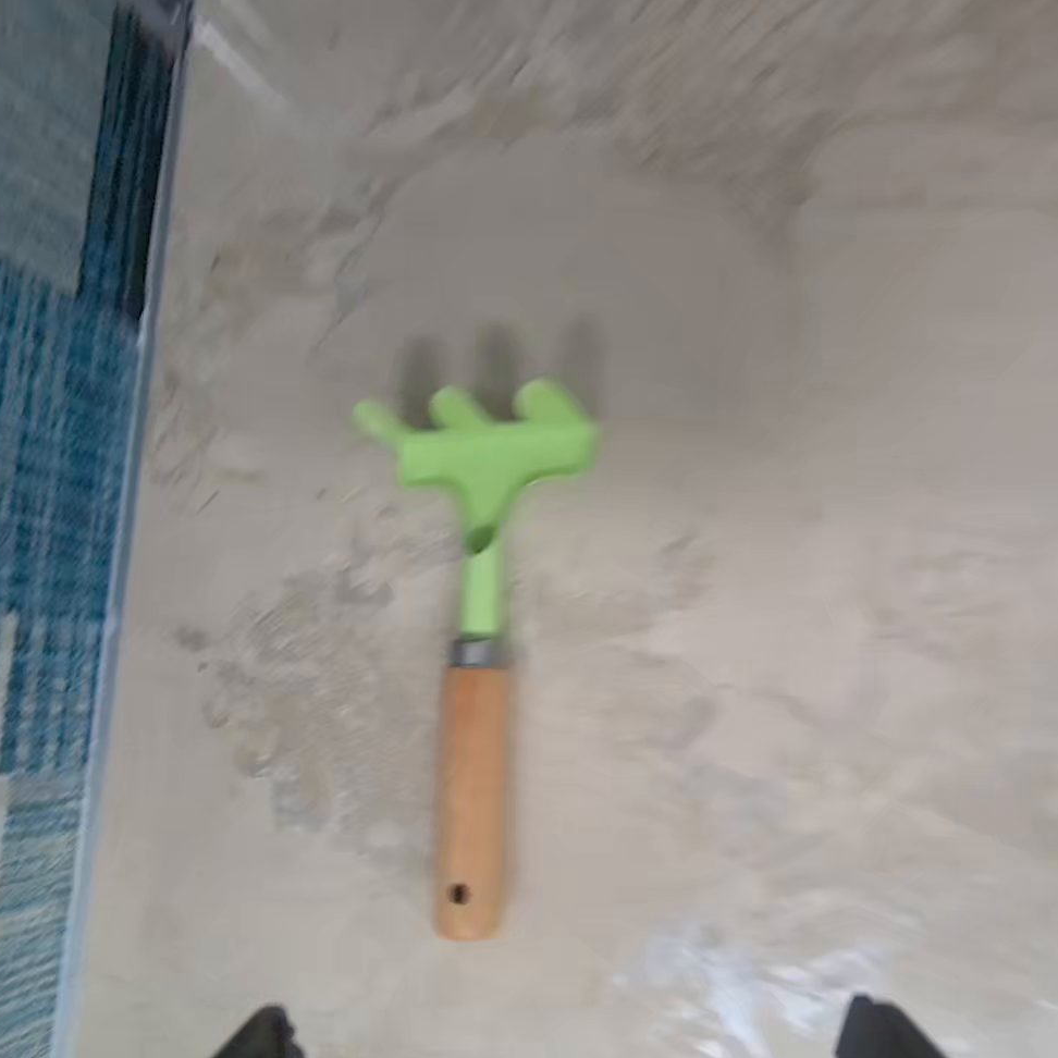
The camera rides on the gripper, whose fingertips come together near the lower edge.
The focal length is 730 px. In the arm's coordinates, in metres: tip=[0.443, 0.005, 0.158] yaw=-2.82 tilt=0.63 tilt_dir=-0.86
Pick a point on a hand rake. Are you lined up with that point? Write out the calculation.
Hand rake: pixel (474, 675)
Where the gripper would land, going straight down: (705, 849)
Gap right in the picture ≈ -0.074 m
Gap up in the picture ≈ 0.053 m
Picture right, in the arm's axes = (cos(yaw), sin(yaw)) = (cos(-2.82), sin(-2.82)) = (-0.949, -0.316)
Picture up, in the arm's axes = (-sin(yaw), cos(yaw)) = (0.316, -0.949)
Move = gap right × picture right + gap up × picture up = -0.074 × (-0.949, -0.316) + 0.053 × (0.316, -0.949) = (0.087, -0.027) m
Goal = tip + move = (0.443, 0.005) + (0.087, -0.027) = (0.530, -0.022) m
Distance to move = √(0.087² + (-0.027)²) = 0.091 m
Lined up (within 0.02 m)? 0.091 ≥ 0.02, so no
